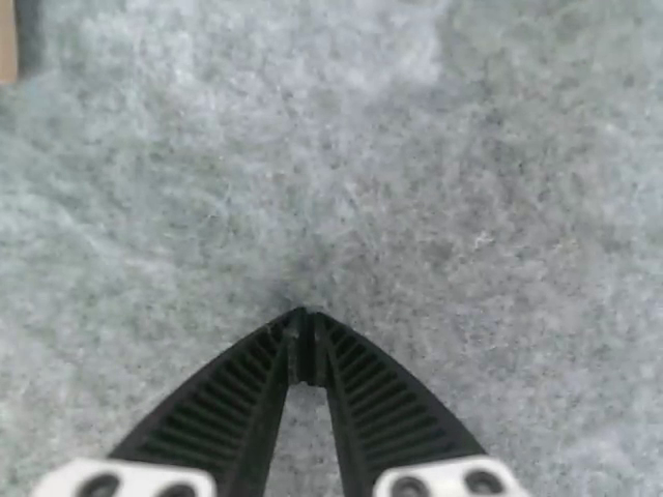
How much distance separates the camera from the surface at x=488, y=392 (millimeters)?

Approx. 130 mm.

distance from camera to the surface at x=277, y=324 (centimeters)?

Approx. 11.1 cm.

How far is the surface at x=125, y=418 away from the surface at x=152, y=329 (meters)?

Approx. 0.026 m.

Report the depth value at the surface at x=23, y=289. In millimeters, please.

Approx. 111 mm.

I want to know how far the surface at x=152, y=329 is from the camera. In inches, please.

Approx. 4.6 in.

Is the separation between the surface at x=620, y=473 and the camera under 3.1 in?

Nope.

